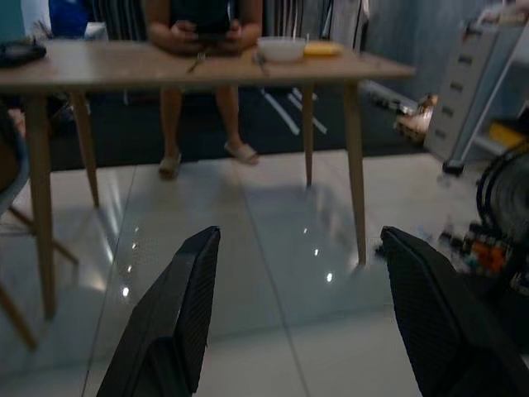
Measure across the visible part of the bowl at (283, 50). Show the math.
Actual span ≈ 12.5 cm
Opposite edges: (258, 50), (303, 50)
Span in the image = 303 - 258 = 45 px
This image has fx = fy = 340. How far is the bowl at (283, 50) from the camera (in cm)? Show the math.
Depth = focal length * actual span / span in the image = 340 * 12.5 / 45 = 94.4 cm
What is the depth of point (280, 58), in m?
0.92
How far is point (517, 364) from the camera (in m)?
0.07
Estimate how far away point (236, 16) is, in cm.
130.7
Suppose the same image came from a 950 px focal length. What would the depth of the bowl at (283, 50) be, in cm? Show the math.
Depth = focal length * actual span / span in the image = 950 * 12.5 / 45 = 263.9 cm
